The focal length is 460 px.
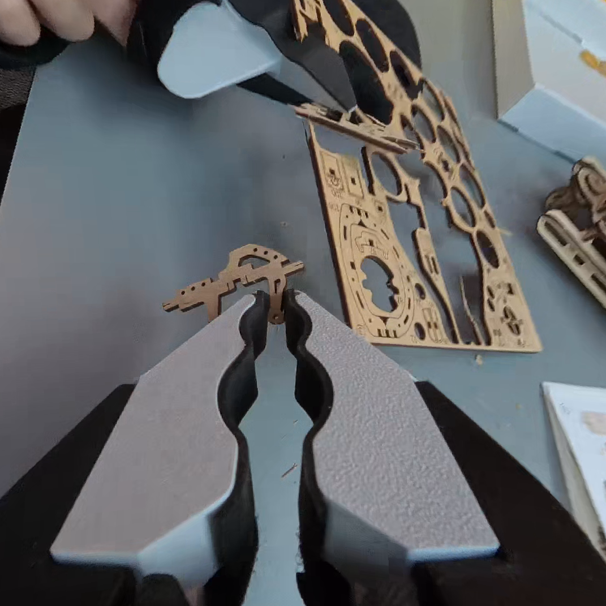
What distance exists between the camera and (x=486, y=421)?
0.23 meters

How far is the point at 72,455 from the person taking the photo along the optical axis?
2.98 inches

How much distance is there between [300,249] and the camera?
0.744ft

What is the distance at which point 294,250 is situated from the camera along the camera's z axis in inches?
8.84

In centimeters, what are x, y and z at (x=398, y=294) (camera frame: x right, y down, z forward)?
(3.6, -0.2, 17.7)

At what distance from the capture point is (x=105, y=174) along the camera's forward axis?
19.9 cm

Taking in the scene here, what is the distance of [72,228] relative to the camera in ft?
0.60

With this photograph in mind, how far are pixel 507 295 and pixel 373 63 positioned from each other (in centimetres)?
13.3

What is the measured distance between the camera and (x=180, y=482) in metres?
0.07

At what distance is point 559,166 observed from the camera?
36.5cm

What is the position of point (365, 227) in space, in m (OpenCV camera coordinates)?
(0.023, -0.028, 0.178)

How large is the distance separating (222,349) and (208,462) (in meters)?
0.03

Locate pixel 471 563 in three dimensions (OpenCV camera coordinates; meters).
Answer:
(0.023, 0.036, 0.062)

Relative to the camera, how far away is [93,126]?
0.677ft
